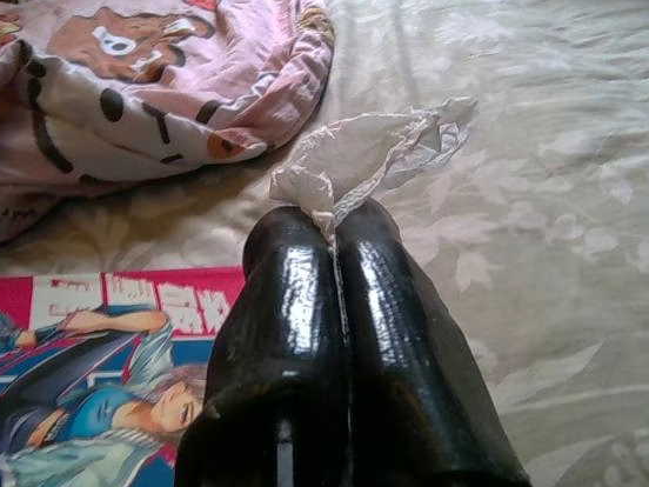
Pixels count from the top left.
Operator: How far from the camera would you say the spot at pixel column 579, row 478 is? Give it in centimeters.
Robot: The depth is 21.3 cm.
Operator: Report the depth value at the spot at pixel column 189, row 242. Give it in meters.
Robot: Estimated at 0.323 m.
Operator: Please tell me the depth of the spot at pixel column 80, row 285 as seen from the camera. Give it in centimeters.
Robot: 29.4 cm or so.
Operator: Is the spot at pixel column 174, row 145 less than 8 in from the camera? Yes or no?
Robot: No.
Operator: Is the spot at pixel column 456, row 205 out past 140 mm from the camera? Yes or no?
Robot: Yes.
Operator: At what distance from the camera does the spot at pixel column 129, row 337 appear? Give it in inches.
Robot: I'd say 10.3 in.
